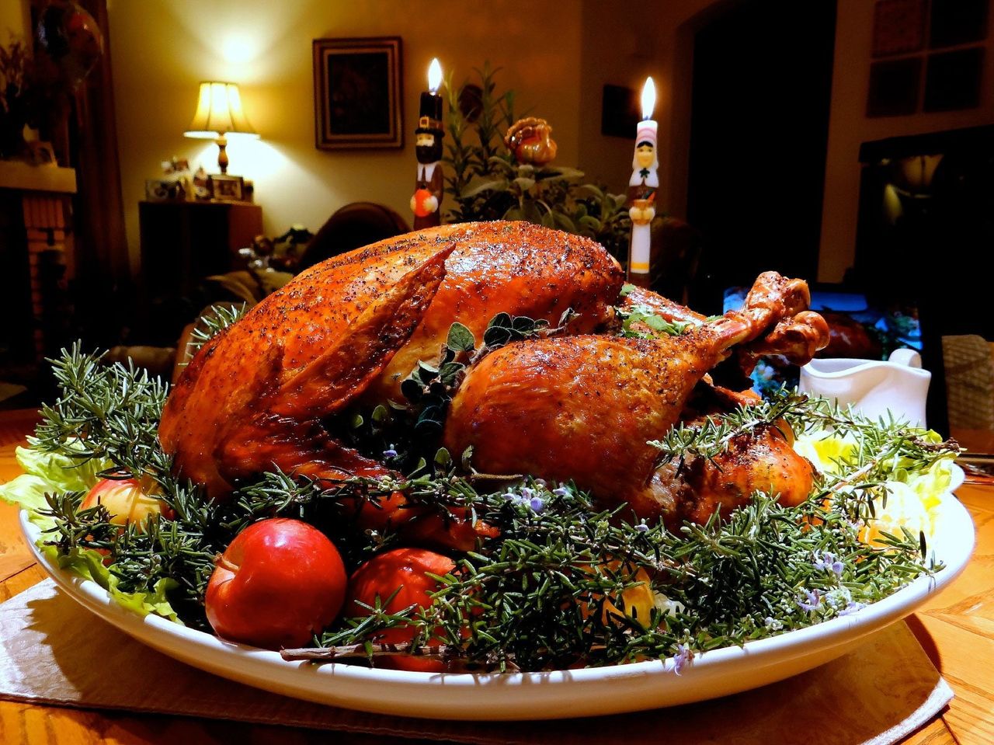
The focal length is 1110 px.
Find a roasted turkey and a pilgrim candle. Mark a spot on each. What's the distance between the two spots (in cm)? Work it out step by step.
Roasted turkey: at (507, 386), depth ~ 62.8 cm
Pilgrim candle: at (642, 187), depth ~ 92.3 cm
Offset in the image plane ~ 19.8 cm
Depth offset = 92.3 - 62.8 = 29.5 cm
Straight-line distance = sqrt(offset in the image plane**2 + depth offset**2) = sqrt(19.8**2 + 29.5**2) = 35.5 cm
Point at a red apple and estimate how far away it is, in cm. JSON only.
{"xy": [276, 585], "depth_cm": 52.4}
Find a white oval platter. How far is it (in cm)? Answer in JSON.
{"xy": [529, 689], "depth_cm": 48.9}
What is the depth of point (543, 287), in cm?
72.2
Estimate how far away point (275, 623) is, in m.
0.526
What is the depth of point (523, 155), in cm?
110.4
